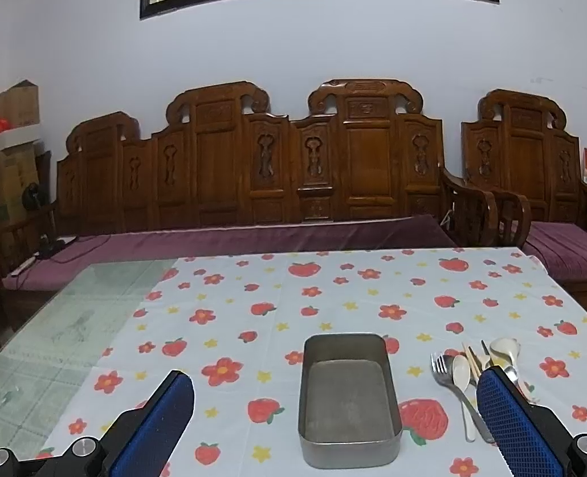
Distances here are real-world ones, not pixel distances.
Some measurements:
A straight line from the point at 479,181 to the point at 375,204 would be 52.5 cm long.
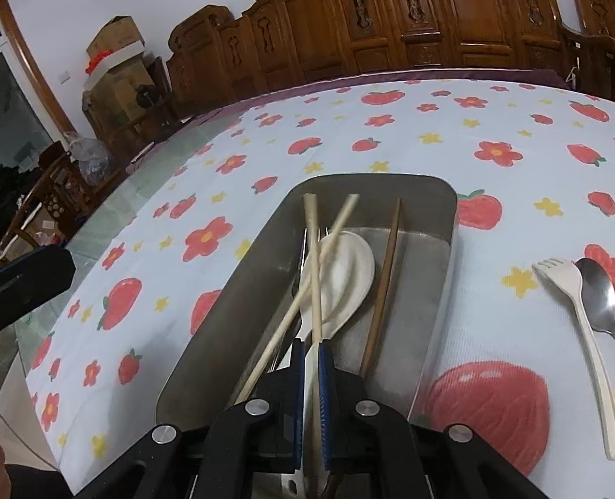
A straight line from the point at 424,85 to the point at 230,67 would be 129.9 cm long.
